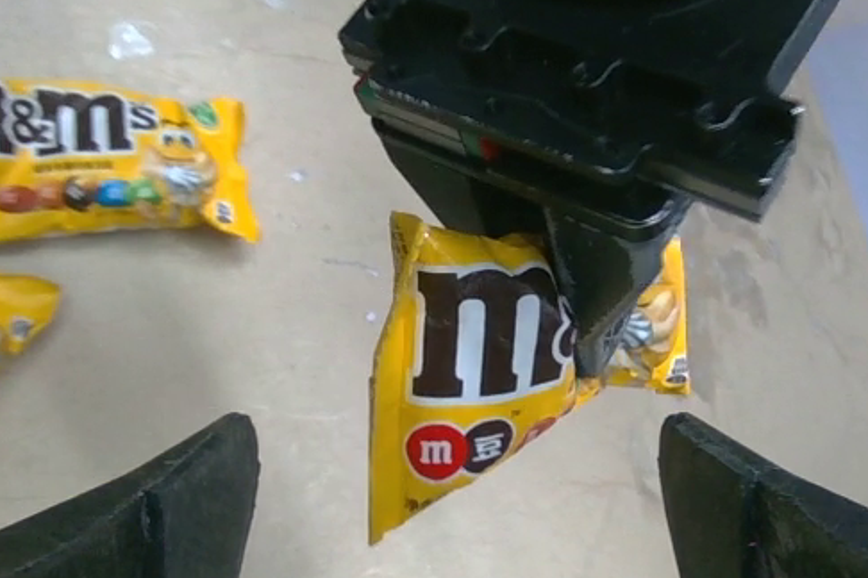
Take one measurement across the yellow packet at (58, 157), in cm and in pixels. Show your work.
Real span ≈ 5.7 cm
Opposite edges: (56, 80), (61, 233)
Span in pixels = √((61 - 56)² + (233 - 80)²) = 153 px
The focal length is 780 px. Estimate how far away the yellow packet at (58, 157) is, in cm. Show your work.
Distance = focal length × real span / span in pixels = 780 × 5.7 / 153 = 29.1 cm
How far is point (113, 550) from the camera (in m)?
0.089
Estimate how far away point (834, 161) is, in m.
0.635
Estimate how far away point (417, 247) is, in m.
0.137
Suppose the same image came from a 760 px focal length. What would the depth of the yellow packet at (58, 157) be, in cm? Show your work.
Distance = focal length × real span / span in pixels = 760 × 5.7 / 153 = 28.3 cm
